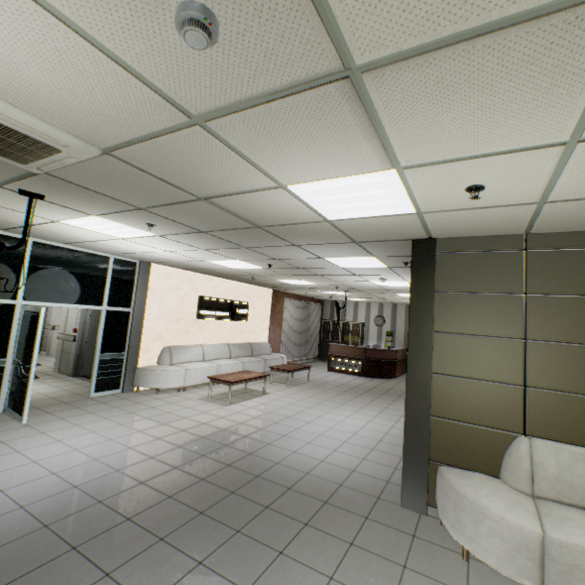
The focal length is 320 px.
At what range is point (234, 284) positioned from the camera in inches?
447

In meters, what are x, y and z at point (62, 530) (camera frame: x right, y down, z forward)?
(-2.14, 2.22, 3.07)

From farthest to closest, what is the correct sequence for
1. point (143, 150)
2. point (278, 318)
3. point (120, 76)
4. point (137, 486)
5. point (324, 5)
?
point (278, 318), point (137, 486), point (143, 150), point (120, 76), point (324, 5)

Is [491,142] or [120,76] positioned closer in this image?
[120,76]

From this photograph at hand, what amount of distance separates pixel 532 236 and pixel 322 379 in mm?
9267

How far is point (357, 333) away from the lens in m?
16.6

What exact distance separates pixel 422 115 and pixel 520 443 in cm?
340

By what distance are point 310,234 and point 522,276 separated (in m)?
2.54

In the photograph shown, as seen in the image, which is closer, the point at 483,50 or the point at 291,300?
the point at 483,50

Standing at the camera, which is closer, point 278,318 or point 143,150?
point 143,150

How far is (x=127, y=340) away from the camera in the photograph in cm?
805

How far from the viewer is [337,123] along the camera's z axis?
183 cm

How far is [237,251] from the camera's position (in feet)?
19.4

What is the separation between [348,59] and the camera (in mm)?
1393

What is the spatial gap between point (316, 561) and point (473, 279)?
332 centimetres

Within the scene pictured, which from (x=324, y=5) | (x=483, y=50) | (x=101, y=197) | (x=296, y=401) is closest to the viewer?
(x=324, y=5)

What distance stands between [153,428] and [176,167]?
490 centimetres

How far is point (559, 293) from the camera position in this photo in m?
3.31

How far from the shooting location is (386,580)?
2729 mm

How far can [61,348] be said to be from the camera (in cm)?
960

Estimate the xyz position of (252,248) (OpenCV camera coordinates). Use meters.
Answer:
(-0.70, -0.78, 5.54)

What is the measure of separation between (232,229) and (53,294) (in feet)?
15.5

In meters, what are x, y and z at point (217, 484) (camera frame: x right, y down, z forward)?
(-0.93, 2.40, 4.06)
